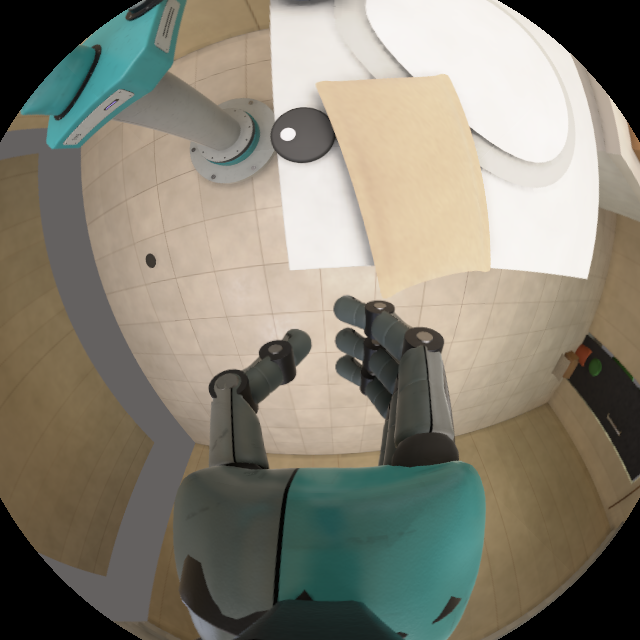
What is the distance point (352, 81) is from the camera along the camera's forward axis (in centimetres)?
12.7

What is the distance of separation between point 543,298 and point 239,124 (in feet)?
7.781

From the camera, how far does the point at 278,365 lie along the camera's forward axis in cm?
9.7

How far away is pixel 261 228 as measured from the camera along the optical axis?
1031 millimetres

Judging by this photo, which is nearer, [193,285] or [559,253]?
[559,253]

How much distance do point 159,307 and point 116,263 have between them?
1.685 feet

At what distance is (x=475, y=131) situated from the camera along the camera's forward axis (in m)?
0.150

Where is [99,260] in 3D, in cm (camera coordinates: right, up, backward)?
(-171.9, 46.4, -105.7)

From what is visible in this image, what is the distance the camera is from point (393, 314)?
90 millimetres

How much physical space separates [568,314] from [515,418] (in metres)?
1.649

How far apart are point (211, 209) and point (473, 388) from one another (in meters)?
2.433

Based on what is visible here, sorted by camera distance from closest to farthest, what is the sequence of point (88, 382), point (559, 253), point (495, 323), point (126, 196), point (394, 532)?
point (394, 532)
point (559, 253)
point (126, 196)
point (495, 323)
point (88, 382)

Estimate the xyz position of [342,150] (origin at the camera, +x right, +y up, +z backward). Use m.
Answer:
(0.022, 0.166, -0.171)

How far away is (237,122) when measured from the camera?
24.68 inches

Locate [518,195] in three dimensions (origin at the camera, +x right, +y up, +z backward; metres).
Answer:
(0.281, 0.176, -0.185)

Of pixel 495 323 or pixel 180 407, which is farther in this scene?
pixel 180 407

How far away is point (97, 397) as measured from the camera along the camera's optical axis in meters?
1.637

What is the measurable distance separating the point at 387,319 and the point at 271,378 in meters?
0.055

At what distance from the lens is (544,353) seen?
145.7 cm

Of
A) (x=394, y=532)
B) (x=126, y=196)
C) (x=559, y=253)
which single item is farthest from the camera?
(x=126, y=196)

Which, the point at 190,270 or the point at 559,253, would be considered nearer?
the point at 559,253

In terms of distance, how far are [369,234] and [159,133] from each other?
1464 mm

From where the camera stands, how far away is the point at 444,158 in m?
0.158
